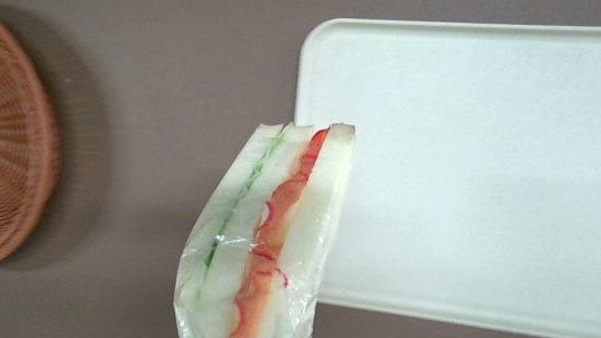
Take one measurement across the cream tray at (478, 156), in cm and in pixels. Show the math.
Real span: about 27.4 cm
Opposite edges: (448, 322), (457, 23)
Span in pixels = sqrt((457 - 448)^2 + (322 - 23)^2) = 299 px
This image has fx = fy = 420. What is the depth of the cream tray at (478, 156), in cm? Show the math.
Distance = focal length * real span / span in pixels = 420 * 27.4 / 299 = 38.5 cm
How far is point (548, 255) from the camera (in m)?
0.379
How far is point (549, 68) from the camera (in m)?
0.351
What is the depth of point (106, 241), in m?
0.475
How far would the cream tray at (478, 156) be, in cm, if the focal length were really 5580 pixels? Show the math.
Distance = focal length * real span / span in pixels = 5580 * 27.4 / 299 = 511.3 cm
